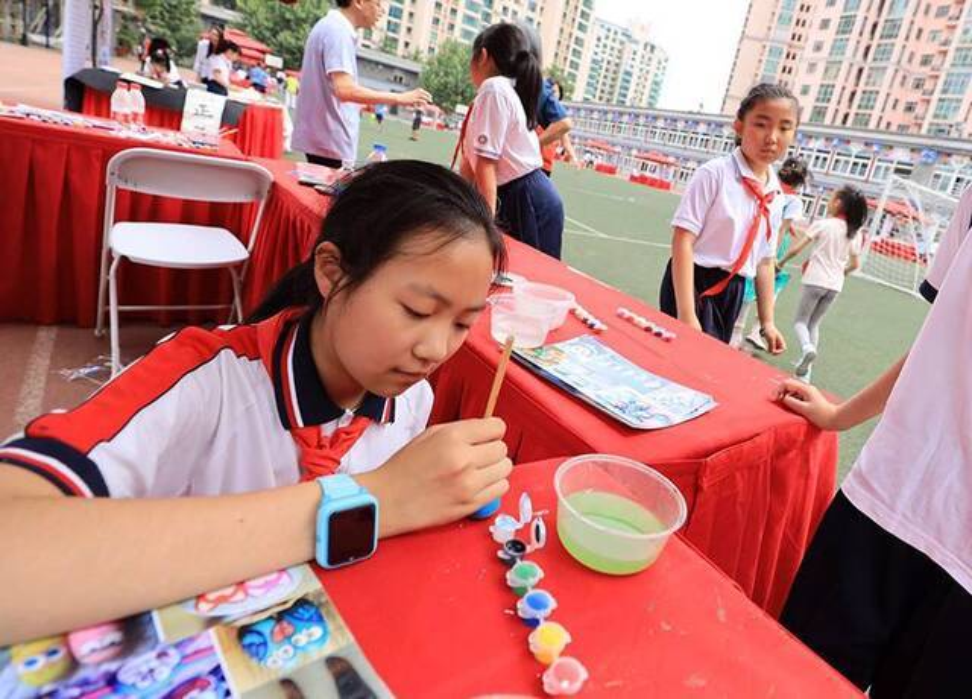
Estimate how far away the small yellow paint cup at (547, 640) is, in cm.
49.4
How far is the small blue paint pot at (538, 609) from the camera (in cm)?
53.1
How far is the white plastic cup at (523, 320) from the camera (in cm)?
146.8
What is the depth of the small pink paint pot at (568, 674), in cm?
46.7
